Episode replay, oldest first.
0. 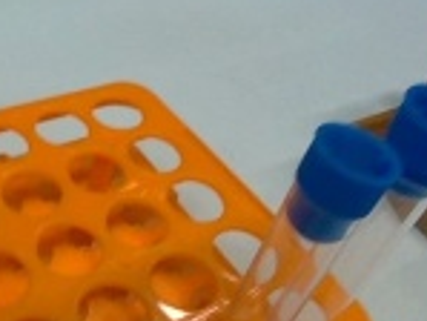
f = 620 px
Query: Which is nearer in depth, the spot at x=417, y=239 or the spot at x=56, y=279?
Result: the spot at x=56, y=279
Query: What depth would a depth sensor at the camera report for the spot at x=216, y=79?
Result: about 0.335 meters
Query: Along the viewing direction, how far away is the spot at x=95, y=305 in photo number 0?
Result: about 0.162 meters
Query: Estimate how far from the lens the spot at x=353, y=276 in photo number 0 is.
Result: about 0.158 meters
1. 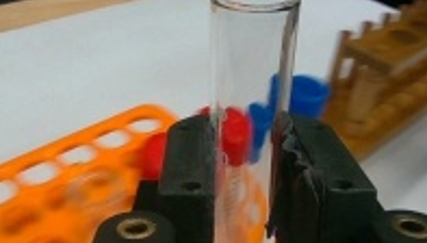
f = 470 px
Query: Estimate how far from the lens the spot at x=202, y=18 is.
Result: about 0.509 meters
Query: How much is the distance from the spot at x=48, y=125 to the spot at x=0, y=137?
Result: about 0.033 meters
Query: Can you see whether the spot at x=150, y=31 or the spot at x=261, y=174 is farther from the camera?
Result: the spot at x=150, y=31
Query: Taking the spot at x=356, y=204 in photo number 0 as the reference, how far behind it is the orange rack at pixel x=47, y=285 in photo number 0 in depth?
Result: about 0.039 meters
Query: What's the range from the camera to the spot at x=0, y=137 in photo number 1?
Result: about 0.317 meters
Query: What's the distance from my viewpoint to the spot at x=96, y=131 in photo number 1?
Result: about 0.260 meters
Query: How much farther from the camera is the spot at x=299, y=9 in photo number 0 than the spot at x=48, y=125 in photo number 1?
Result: 0.087 meters
